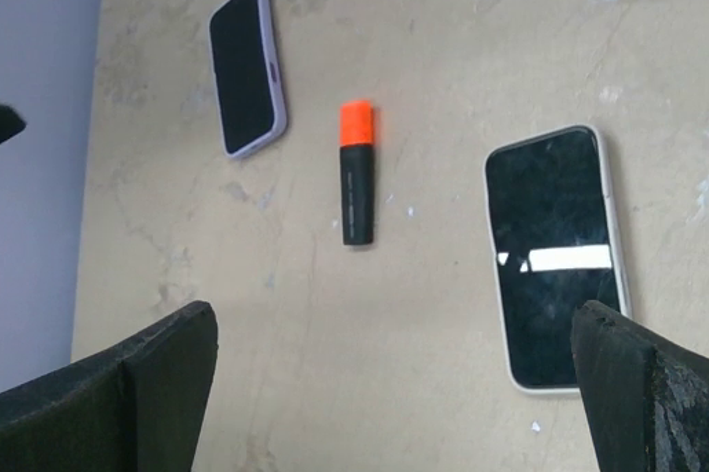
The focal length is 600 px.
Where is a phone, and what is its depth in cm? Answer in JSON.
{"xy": [549, 185], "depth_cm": 34.8}
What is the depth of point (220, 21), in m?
0.551
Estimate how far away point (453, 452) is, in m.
0.386
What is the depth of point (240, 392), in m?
0.513
